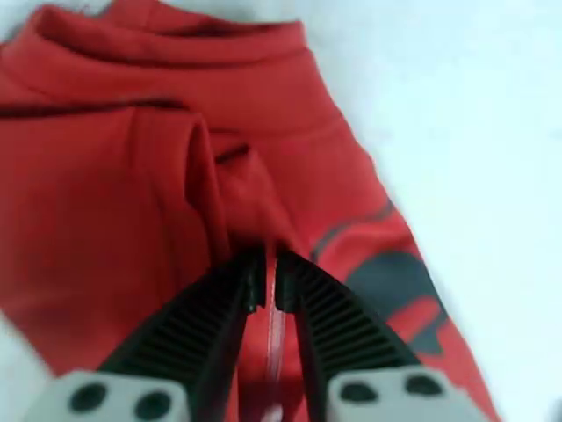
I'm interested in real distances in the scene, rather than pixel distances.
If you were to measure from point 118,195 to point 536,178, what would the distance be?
152 millimetres

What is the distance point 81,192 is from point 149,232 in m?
0.024

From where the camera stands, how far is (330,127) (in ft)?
0.434

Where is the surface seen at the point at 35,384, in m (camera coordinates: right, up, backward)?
(-0.091, -0.062, -0.142)

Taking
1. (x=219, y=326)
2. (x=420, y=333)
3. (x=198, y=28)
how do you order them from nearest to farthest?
(x=219, y=326) → (x=198, y=28) → (x=420, y=333)

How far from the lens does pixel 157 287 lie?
0.135 metres

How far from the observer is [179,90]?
122 millimetres

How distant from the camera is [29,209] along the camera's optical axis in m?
0.122

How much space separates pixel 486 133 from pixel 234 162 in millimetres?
93

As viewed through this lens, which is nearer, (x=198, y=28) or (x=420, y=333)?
(x=198, y=28)

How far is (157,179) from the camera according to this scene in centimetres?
12.6

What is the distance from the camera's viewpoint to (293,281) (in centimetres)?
11.7

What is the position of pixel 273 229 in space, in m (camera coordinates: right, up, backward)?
(-0.005, -0.006, -0.134)

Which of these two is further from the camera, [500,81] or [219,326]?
[500,81]

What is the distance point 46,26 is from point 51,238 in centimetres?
6.3

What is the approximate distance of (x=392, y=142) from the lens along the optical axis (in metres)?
0.142

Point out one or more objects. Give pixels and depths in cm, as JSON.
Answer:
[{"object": "red shirt", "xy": [114, 202], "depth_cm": 12.7}]

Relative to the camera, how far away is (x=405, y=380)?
0.077 metres
